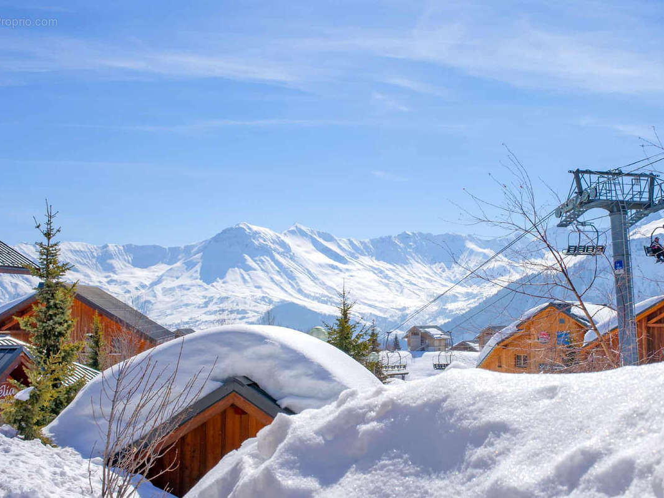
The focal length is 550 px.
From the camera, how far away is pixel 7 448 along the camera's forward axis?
6.14 metres

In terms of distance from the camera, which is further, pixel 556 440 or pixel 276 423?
pixel 276 423

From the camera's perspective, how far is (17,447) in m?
6.28

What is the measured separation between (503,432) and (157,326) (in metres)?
35.6

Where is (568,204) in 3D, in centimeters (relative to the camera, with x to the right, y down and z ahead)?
(514, -97, 1211)

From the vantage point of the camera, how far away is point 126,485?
3804mm

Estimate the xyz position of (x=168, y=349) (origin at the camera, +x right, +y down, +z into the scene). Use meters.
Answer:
(-2.36, 1.45, 7.96)

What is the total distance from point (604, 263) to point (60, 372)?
11.2m

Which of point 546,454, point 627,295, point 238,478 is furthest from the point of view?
point 627,295

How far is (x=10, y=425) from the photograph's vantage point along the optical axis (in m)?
8.97

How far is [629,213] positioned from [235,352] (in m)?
10.5

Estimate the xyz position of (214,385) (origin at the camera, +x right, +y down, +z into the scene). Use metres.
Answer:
(-1.56, 1.83, 7.34)

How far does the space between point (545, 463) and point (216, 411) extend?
5.68m

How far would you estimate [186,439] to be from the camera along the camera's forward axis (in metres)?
7.57

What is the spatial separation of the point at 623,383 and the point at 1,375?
14.4m

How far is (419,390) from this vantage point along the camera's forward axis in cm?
322

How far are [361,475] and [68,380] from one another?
1188 cm

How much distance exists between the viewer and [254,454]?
11.8 ft

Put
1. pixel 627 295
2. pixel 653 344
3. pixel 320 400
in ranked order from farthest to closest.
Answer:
pixel 653 344
pixel 627 295
pixel 320 400

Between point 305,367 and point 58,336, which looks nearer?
point 305,367

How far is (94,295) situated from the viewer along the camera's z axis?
1347 inches

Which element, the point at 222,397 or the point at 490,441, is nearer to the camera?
the point at 490,441

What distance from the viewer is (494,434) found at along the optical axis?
8.79ft
